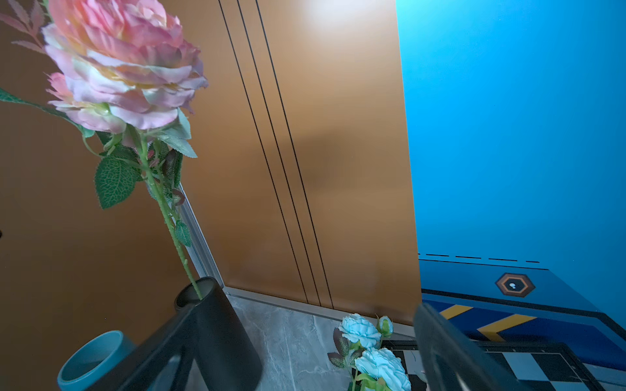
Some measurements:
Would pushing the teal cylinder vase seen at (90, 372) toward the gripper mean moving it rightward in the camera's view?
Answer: Yes.
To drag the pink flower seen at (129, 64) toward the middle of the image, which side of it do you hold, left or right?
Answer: Right.
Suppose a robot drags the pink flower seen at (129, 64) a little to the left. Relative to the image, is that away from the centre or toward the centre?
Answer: Away from the centre.
